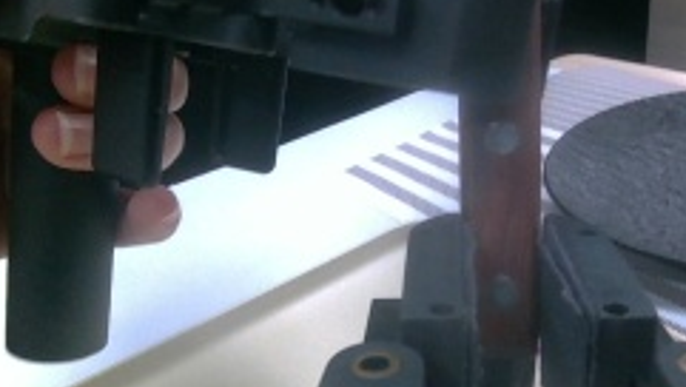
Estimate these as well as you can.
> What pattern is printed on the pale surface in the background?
Parallel dark stripes
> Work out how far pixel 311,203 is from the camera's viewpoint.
Close to 41.5 centimetres.
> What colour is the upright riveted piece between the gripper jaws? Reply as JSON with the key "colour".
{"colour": "reddish brown"}
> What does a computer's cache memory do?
It keeps frequently used data close at hand so the processor can get it faster.
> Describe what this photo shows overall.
A person's fingers are wrapped around part of a dark device at the left of a close-up view. Near the bottom, a pair of gripper jaws holds an upright strip with round rivets. Behind them are a bright, pale surface and part of a dark, round object.
